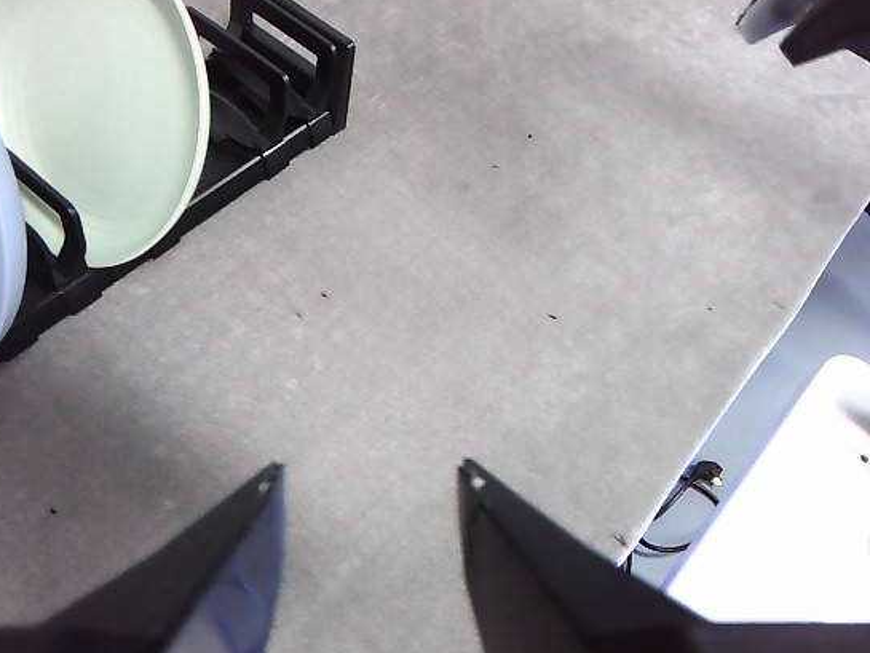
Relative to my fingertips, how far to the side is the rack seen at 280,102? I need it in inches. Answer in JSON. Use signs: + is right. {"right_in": -2.6}
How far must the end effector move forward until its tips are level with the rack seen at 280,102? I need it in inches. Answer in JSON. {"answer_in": 17.2}
